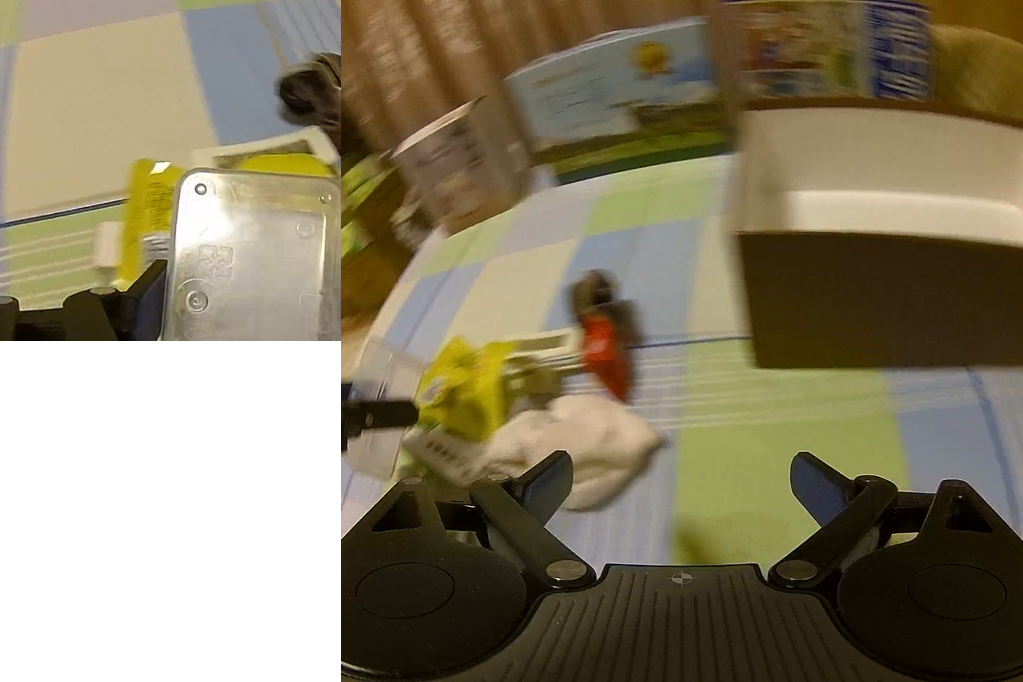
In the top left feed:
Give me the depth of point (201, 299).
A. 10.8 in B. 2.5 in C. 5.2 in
C
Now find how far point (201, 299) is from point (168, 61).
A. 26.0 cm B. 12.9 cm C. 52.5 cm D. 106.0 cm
A
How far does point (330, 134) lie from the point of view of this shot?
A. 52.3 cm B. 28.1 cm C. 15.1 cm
B
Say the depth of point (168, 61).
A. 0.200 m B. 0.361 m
B
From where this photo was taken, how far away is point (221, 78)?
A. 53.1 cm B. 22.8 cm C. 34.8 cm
C
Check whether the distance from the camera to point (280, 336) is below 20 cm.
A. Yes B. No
A
